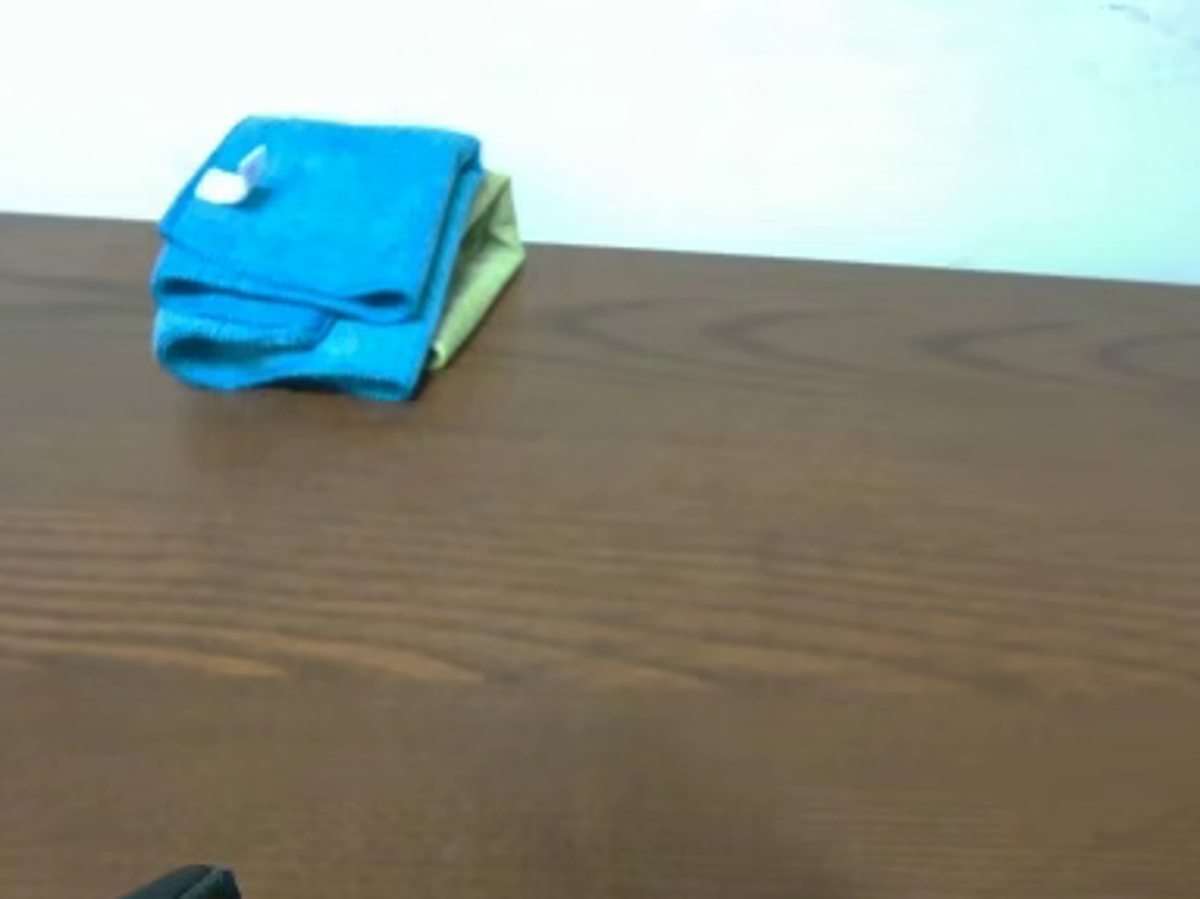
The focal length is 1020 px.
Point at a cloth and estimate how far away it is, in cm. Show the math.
Position in the image: (305, 270)
Edges: (164, 246), (451, 268)
Apparent span = sqrt((451 - 164)**2 + (268 - 246)**2) = 288 px
Real span ~ 11.9 cm
Distance from the camera = focal length * real span / apparent span = 1020 * 11.9 / 288 = 42.1 cm
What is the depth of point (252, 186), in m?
0.46
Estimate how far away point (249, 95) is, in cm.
56.5
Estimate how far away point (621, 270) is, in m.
0.58
